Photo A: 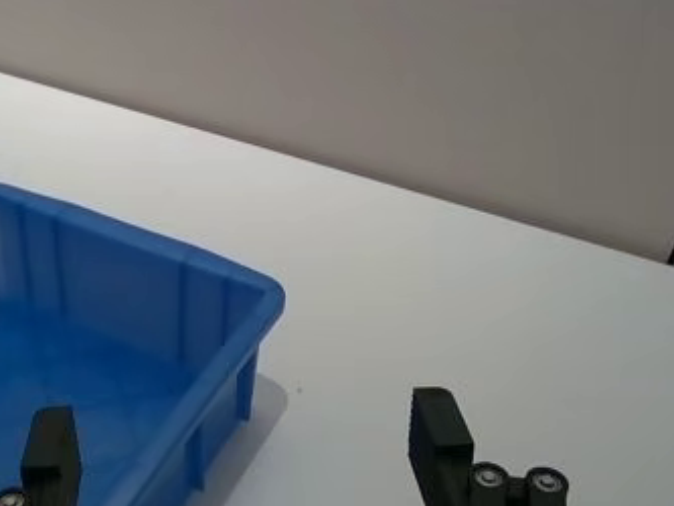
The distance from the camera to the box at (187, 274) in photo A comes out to 37.1 centimeters.
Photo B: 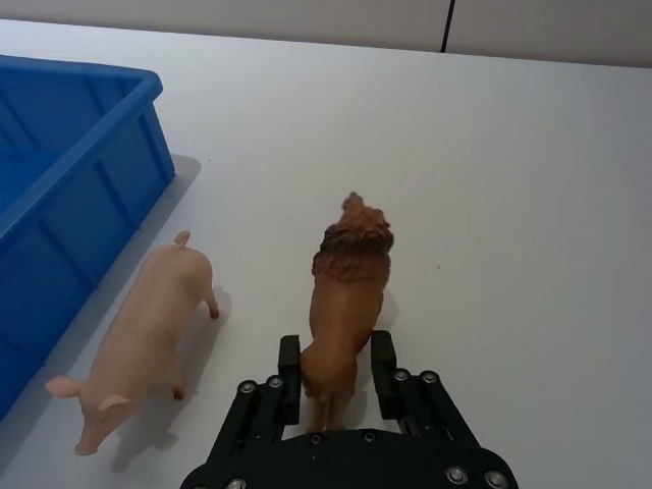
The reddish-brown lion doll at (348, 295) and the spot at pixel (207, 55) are 35.4 centimeters apart.
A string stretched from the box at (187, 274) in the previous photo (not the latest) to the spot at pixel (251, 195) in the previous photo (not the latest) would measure 17.8 centimeters.
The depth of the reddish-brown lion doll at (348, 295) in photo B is 16.5 centimeters.
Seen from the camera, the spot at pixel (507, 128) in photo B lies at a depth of 31.9 centimeters.
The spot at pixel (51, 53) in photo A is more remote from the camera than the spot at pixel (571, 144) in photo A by 10.1 centimeters.
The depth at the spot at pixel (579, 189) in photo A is 53.8 centimeters.
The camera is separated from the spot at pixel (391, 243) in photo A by 51.6 centimeters.
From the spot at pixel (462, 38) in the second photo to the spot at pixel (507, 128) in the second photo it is 14.3 centimeters.
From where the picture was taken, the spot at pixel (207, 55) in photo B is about 41.2 centimeters away.
